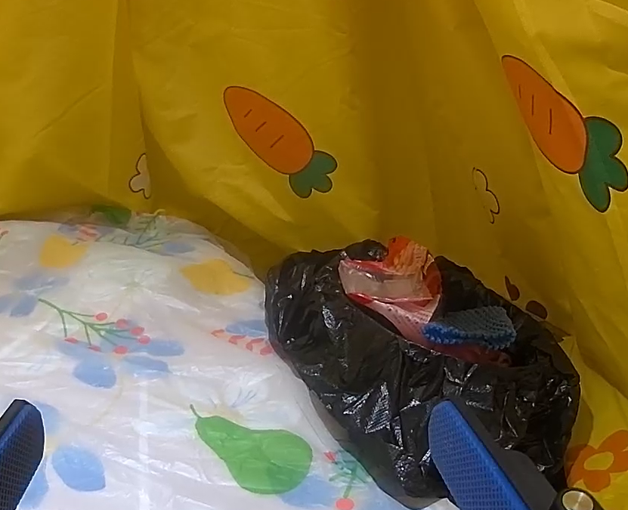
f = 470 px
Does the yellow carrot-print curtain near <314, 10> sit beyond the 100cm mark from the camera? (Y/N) N
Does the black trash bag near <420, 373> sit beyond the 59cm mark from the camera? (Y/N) N
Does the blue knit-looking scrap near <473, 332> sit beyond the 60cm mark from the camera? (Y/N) N
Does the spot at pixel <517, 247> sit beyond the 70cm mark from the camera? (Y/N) N
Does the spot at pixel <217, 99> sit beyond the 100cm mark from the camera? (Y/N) N
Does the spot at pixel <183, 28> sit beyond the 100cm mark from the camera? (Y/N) N
